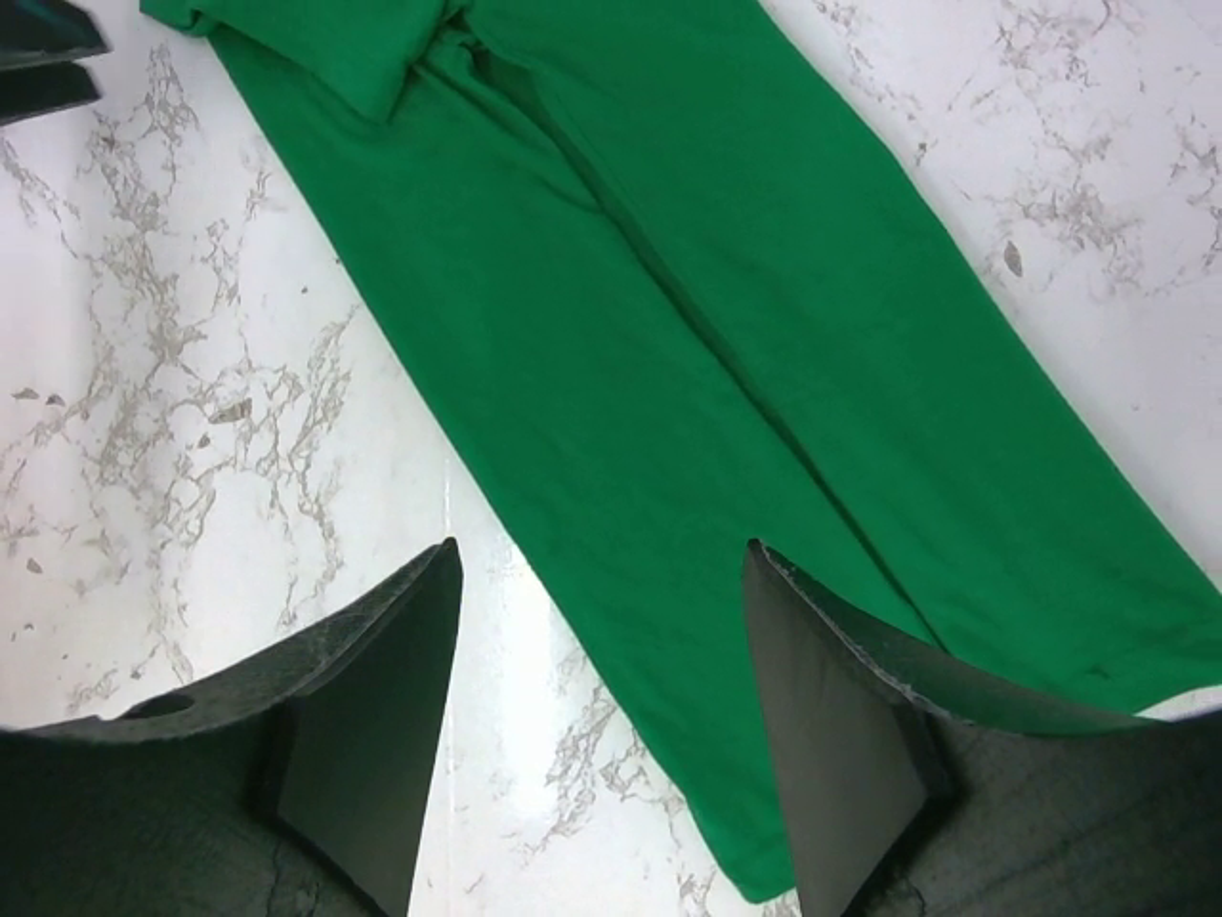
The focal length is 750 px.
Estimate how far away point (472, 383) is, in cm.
33.0
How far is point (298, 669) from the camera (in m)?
0.087
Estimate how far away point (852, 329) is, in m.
0.296
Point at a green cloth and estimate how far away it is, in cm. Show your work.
Location: (690, 325)
Edge pixels: (478, 478), (912, 186)
Size in pixels = √((912 - 478)² + (478 - 186)²) = 523 px
True size ≈ 21.4 cm
Distance from the camera = focal length × true size / size in pixels = 750 × 21.4 / 523 = 30.7 cm
